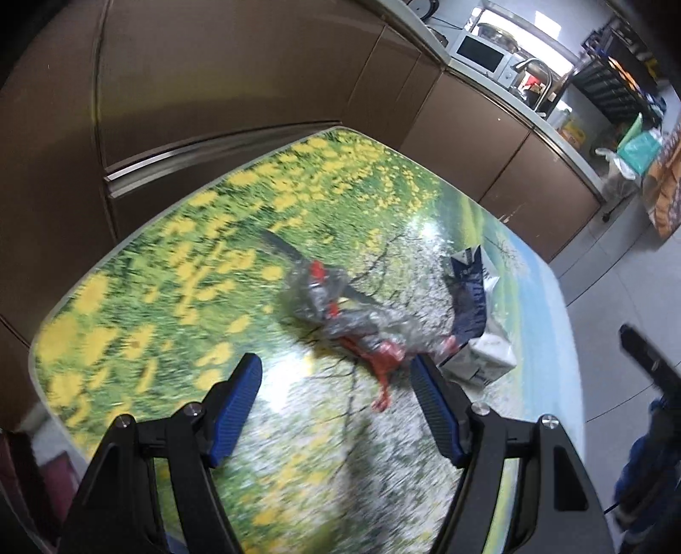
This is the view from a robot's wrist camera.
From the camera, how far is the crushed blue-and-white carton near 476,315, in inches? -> 8.1 inches
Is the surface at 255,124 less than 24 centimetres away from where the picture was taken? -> no
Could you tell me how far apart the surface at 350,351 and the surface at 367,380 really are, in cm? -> 2.4 centimetres
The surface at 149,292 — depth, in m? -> 0.146 metres
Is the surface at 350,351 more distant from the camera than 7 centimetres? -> yes
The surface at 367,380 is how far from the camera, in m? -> 0.166 metres
